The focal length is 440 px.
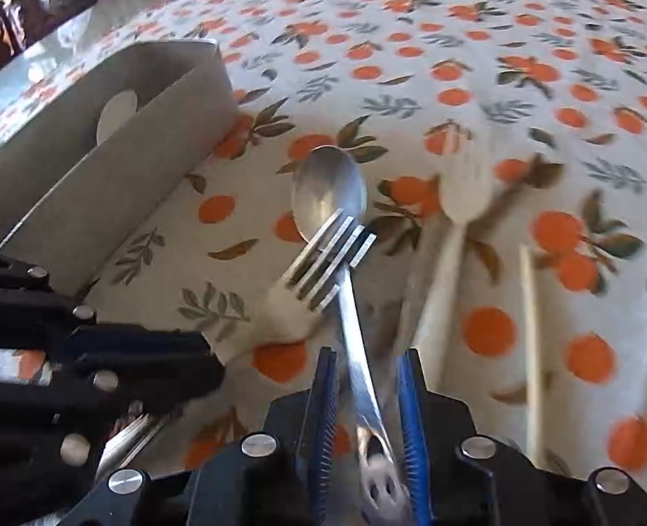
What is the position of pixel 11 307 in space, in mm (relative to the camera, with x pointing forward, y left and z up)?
(112, 100, -14)

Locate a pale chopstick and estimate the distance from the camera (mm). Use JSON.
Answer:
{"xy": [529, 331], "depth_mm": 151}

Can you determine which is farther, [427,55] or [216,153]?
[427,55]

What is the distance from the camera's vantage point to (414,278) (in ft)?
0.583

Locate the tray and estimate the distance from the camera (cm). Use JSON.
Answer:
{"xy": [158, 148], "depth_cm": 22.5}

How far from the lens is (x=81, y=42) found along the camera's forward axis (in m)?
0.553

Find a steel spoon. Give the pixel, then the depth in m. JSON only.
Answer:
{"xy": [356, 346], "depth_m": 0.154}

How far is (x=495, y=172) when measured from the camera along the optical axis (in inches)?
8.16

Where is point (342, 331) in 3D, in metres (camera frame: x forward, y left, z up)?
(0.166, -0.007, -0.026)

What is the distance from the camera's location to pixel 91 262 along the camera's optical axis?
210 mm

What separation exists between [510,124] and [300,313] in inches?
6.51

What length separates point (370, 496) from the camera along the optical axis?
0.121 m

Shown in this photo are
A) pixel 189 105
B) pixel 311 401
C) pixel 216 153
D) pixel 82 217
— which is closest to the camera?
pixel 311 401

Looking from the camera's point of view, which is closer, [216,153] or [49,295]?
[49,295]

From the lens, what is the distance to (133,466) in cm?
14.7

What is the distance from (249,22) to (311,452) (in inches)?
17.70

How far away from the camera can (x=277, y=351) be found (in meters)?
0.169

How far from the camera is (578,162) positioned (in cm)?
20.2

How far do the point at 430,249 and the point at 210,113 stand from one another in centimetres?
15.7

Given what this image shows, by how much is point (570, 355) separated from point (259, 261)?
0.139 metres
